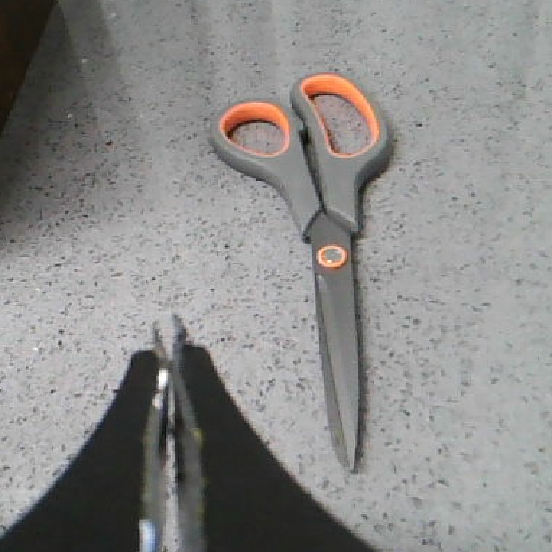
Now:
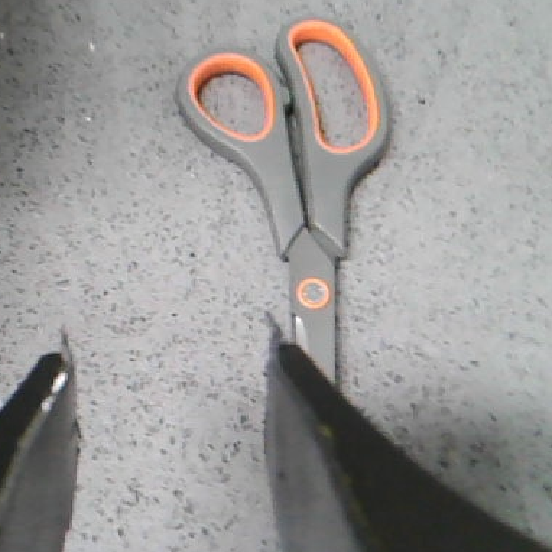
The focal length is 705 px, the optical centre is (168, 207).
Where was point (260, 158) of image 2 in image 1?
[281, 168]
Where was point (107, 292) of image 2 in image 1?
[154, 278]
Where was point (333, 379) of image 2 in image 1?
[354, 323]
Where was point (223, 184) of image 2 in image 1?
[251, 195]
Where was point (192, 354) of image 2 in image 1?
[229, 317]
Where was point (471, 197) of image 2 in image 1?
[470, 185]
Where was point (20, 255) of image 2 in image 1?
[81, 258]
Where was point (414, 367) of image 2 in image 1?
[429, 311]
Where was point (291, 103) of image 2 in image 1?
[305, 130]
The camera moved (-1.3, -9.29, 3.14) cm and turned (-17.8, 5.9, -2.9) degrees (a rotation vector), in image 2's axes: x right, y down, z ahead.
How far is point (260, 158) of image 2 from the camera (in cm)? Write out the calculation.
In image 1: (281, 168)
Lens distortion: small
With the camera's turn undone = (281, 168) rotated by (17.8, -5.9, 2.9) degrees = (220, -57)
Disparity in y = -57 - 158 = -215 px
Pixels from centre = -57 - 207 = -264 px
Depth = (focal length · move down - pixels from centre · move ahead) / disparity = (705 · (-9.29) - (-264) · 3.14) / (-215) = (-6549.45 - (-828.96)) / (-215) = -5720.49 / (-215) = 26.6 cm
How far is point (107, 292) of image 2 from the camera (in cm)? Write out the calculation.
In image 1: (154, 278)
Lens distortion: small
With the camera's turn undone = (154, 278) rotated by (17.8, -5.9, 2.9) degrees = (82, 53)
Disparity in y = 53 - 292 = -239 px
Pixels from centre = 53 - 207 = -154 px
Depth = (focal length · move down - pixels from centre · move ahead) / disparity = (705 · (-9.29) - (-154) · 3.14) / (-239) = (-6549.45 - (-483.56)) / (-239) = -6065.89 / (-239) = 25.4 cm
